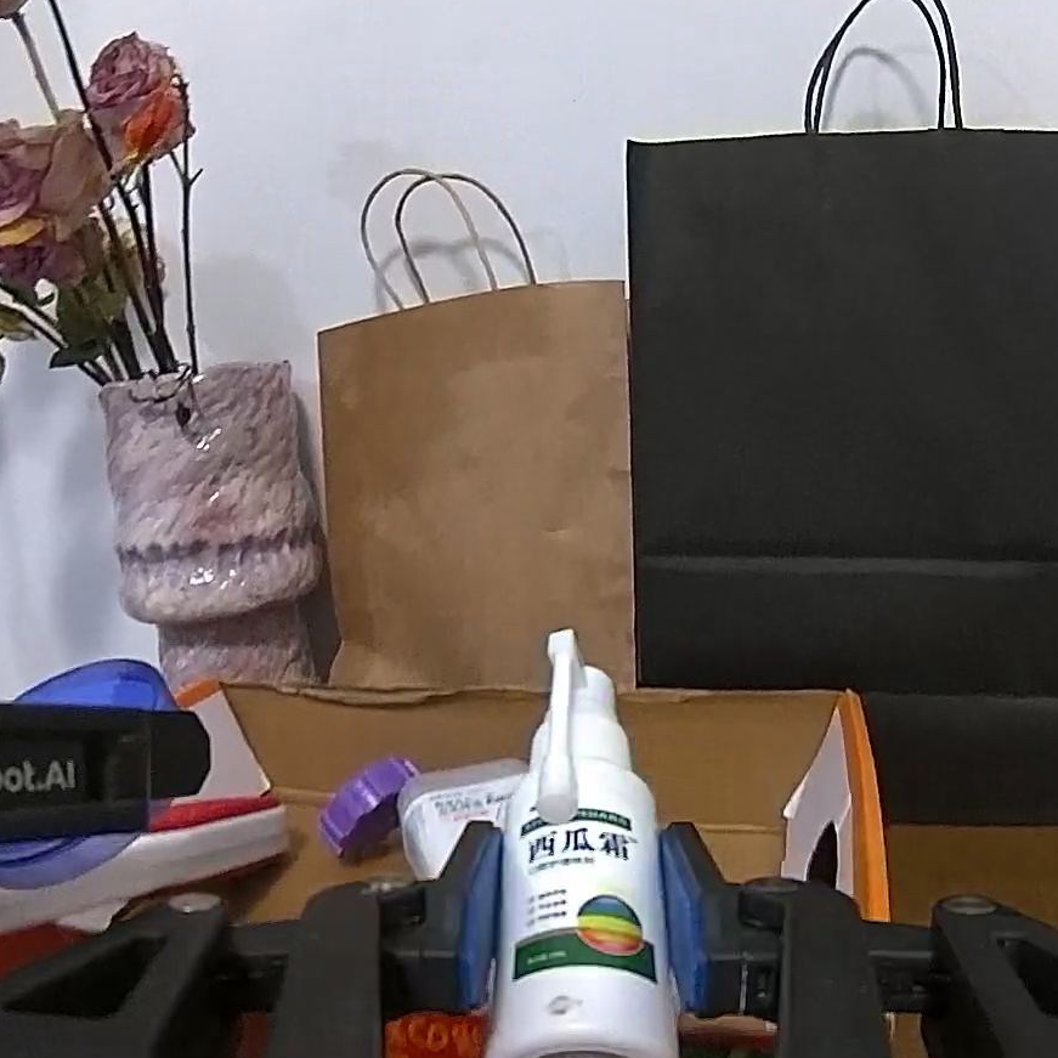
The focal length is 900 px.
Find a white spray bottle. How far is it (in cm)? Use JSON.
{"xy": [581, 1011], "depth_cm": 9.8}
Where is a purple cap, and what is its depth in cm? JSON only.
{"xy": [358, 819], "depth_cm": 37.2}
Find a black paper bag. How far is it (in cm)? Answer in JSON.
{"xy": [905, 348], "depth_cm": 36.1}
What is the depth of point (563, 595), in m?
0.47
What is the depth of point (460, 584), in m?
0.49
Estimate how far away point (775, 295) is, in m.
0.37
